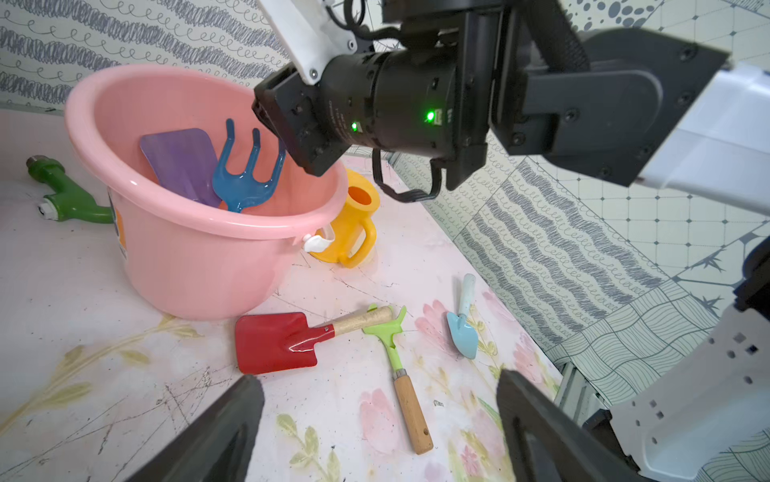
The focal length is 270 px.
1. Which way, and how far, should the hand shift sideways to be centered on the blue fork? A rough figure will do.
161 millimeters to the left
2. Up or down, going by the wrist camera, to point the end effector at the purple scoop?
up
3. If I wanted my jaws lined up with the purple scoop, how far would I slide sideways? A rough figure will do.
217 millimeters to the left
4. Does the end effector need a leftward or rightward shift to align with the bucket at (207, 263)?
left
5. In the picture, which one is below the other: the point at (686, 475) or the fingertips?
the point at (686, 475)
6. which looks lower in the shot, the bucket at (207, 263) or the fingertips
the fingertips
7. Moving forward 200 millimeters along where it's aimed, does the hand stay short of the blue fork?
yes
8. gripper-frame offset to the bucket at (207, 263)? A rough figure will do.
140 millimeters to the left, 30 millimeters down and 123 millimeters forward
